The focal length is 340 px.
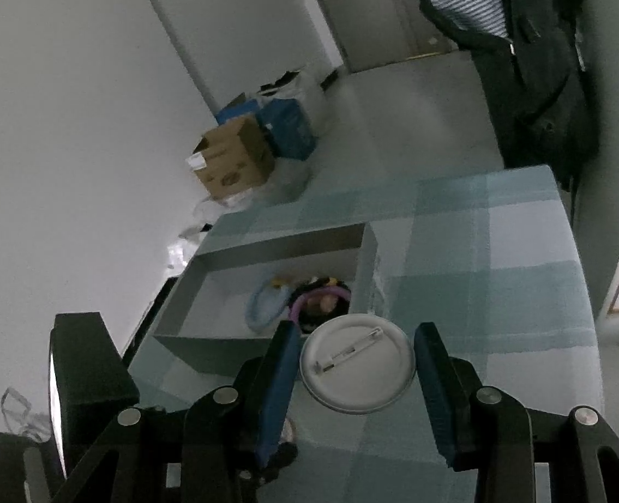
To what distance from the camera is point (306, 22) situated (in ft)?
6.619

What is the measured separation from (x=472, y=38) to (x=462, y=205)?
24.9 cm

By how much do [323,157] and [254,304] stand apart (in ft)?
4.085

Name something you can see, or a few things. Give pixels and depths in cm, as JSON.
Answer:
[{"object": "open grey box", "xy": [218, 344], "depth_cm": 22.6}]

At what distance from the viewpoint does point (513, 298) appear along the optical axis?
0.203 m

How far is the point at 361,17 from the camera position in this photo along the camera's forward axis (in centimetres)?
199.9

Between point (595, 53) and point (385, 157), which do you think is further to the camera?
point (385, 157)

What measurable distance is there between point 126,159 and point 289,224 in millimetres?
938

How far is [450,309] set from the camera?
225mm

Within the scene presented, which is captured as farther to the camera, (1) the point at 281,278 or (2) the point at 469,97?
(2) the point at 469,97

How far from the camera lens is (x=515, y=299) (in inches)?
7.94

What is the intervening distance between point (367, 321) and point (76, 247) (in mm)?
1088

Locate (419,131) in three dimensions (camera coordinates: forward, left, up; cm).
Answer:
(129.1, -44.9, 50.4)

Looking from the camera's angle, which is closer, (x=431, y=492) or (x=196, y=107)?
(x=431, y=492)

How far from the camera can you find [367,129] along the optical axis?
58.61 inches

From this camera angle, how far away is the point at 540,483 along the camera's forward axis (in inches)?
4.49

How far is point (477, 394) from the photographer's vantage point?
7.0 cm

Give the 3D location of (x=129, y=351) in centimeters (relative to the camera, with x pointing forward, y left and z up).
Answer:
(99.5, 62.3, -33.7)
